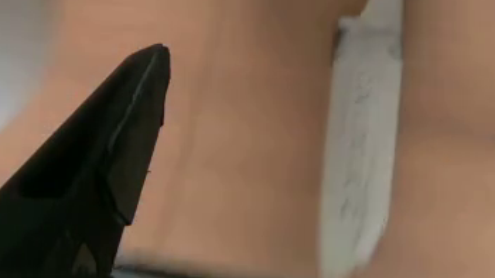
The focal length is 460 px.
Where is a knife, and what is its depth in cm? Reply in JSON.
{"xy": [365, 120], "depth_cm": 28.4}
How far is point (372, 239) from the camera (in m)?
0.264
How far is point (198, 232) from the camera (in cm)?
27.9
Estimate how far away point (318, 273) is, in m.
0.270
